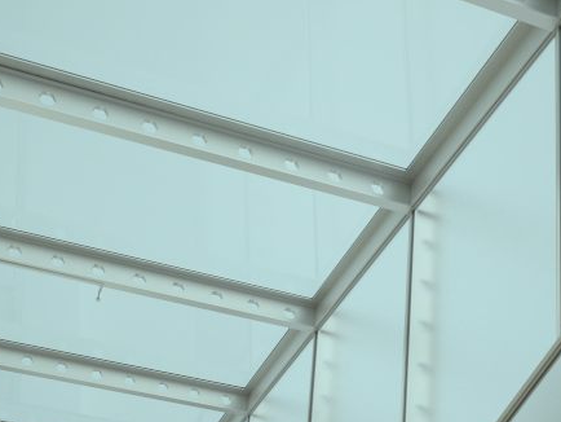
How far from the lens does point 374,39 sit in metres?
6.73

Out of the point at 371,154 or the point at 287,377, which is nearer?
the point at 371,154

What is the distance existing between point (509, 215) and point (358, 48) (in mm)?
1344

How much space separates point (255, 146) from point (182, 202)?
86 centimetres

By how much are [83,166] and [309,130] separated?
152 centimetres

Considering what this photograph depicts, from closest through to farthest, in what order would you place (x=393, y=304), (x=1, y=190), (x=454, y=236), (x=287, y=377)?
(x=454, y=236) < (x=393, y=304) < (x=1, y=190) < (x=287, y=377)

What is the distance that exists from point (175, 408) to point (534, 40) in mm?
5543

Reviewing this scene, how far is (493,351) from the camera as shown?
5.78m

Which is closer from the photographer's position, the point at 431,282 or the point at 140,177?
the point at 431,282

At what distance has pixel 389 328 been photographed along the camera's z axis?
735 centimetres

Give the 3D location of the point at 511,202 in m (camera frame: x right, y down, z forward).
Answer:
(1.23, -0.04, 6.15)

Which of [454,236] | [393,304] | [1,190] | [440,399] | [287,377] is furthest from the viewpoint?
[287,377]

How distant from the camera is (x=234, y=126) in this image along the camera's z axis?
7327 mm

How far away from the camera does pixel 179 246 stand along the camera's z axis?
8441 millimetres

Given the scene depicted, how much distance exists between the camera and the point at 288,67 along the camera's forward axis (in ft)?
22.8

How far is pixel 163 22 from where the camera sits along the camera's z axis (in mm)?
6701

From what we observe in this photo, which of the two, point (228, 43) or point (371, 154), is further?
point (371, 154)

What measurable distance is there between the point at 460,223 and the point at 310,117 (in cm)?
117

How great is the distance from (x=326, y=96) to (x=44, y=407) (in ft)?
16.8

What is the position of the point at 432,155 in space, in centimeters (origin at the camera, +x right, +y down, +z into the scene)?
(97, -33, 747)

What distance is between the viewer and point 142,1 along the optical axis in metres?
6.59

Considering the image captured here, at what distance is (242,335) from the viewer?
9.48 metres

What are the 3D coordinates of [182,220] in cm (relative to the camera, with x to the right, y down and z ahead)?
(-68, 8, 817)
